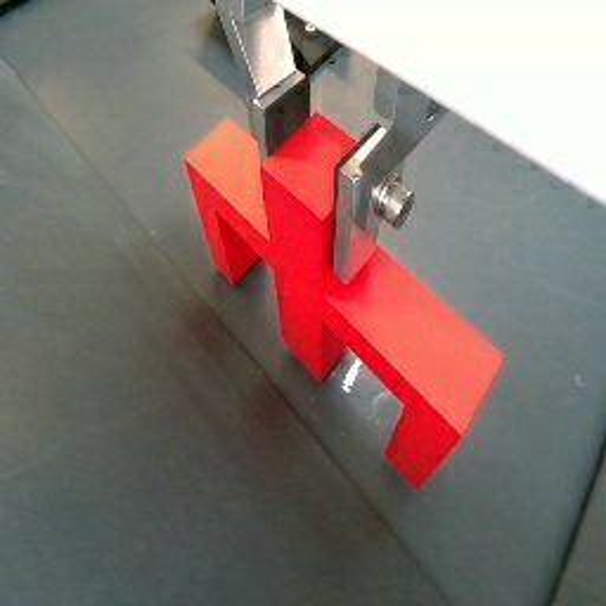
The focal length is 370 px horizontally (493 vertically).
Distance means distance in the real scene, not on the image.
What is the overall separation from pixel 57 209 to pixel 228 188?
113 millimetres

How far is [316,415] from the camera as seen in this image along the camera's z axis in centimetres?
20.9

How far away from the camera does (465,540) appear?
184mm

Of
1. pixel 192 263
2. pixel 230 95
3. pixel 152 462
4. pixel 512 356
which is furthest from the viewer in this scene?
pixel 230 95

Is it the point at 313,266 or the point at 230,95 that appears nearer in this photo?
the point at 313,266

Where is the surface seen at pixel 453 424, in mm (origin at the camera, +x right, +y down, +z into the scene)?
(52, 30, 121)

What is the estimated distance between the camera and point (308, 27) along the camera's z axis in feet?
1.078

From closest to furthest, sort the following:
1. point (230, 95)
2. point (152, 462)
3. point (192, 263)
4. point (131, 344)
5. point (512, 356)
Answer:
1. point (152, 462)
2. point (131, 344)
3. point (512, 356)
4. point (192, 263)
5. point (230, 95)

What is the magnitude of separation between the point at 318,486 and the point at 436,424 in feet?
0.206

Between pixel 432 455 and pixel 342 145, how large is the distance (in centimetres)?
9.5

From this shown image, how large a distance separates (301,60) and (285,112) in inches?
8.22

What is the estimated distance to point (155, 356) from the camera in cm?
17.1

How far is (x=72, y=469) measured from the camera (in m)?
0.116

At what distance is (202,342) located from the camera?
0.197 metres

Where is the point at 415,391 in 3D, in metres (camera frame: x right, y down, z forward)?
(0.041, 0.023, 0.128)

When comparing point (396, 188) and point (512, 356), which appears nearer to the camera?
point (396, 188)

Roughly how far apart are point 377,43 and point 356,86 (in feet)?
0.873

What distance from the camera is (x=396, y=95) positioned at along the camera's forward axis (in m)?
0.100

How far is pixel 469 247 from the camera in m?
0.251

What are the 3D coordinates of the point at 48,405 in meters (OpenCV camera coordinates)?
(-0.086, 0.027, 0.127)

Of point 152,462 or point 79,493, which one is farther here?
point 152,462

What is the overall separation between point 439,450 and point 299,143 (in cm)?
9.9

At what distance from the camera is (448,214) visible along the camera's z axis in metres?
0.262
